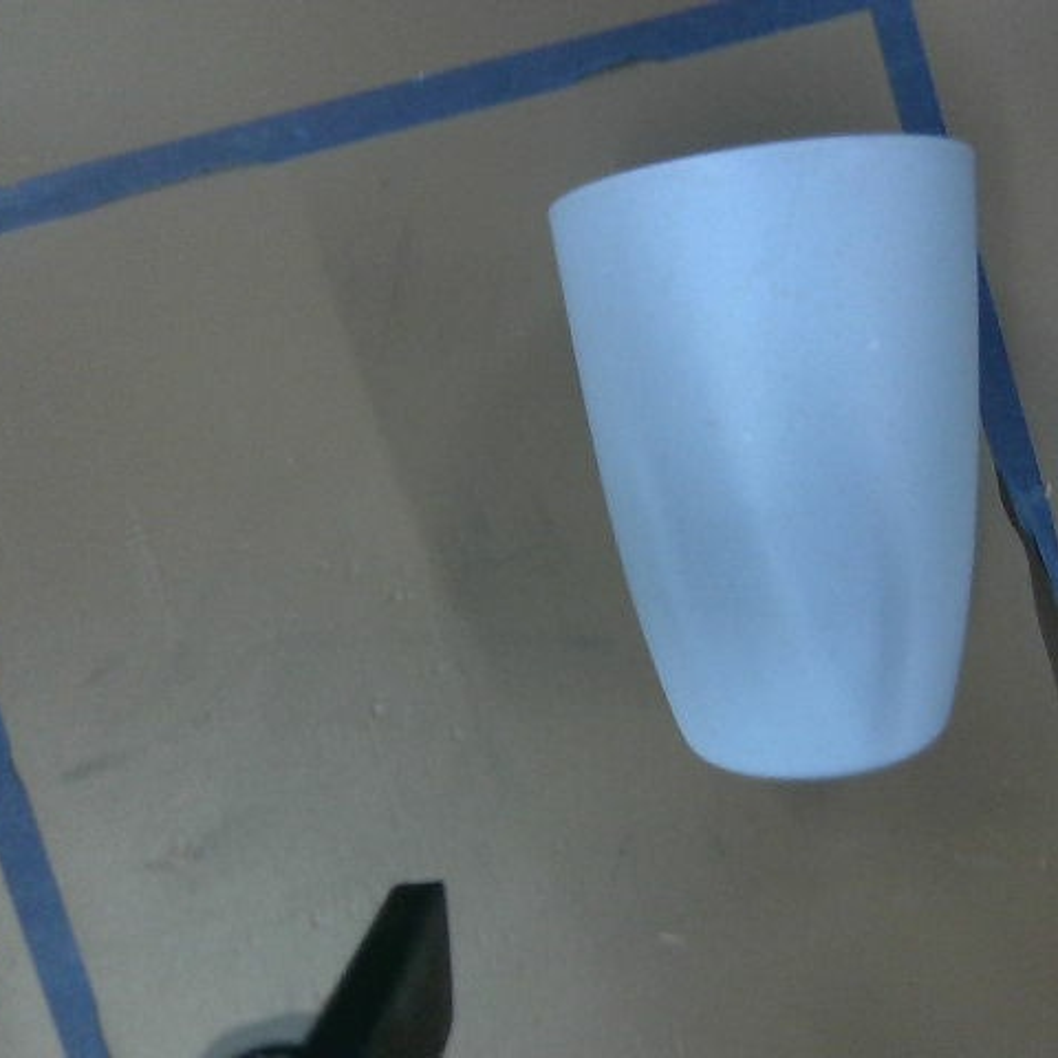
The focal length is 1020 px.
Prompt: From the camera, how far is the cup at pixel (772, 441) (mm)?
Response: It's 175 millimetres away.

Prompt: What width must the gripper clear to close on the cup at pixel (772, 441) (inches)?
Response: That'd be about 2.8 inches.

